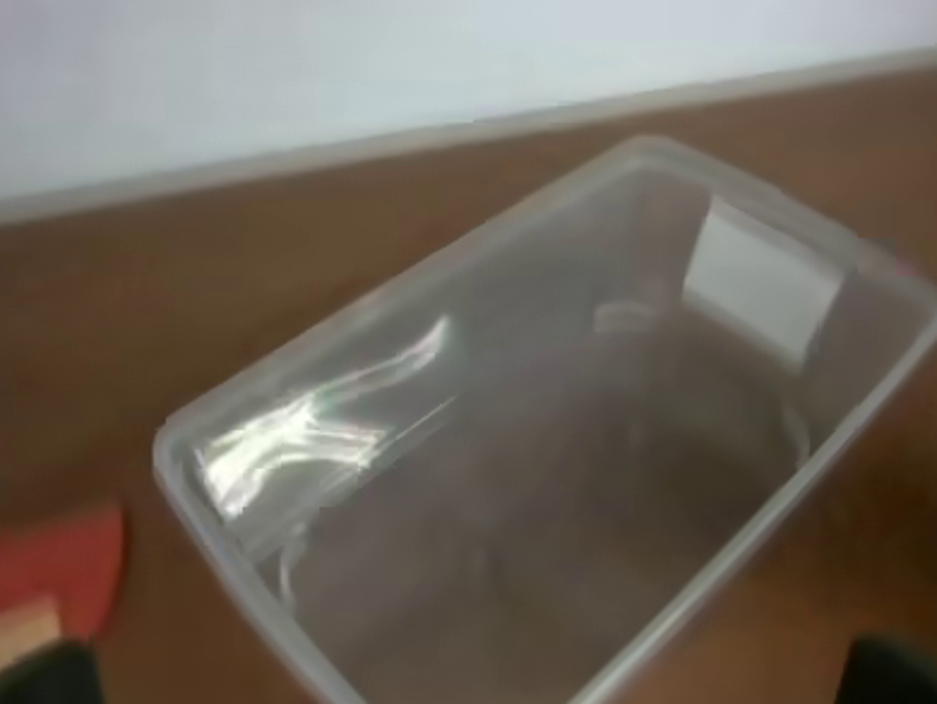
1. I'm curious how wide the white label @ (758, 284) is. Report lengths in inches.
3.2 in, roughly.
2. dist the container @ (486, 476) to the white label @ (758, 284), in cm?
My estimate is 18.2 cm.
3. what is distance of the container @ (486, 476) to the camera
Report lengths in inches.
That's 16.2 in.
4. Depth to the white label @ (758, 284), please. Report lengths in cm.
Maybe 42.7 cm.
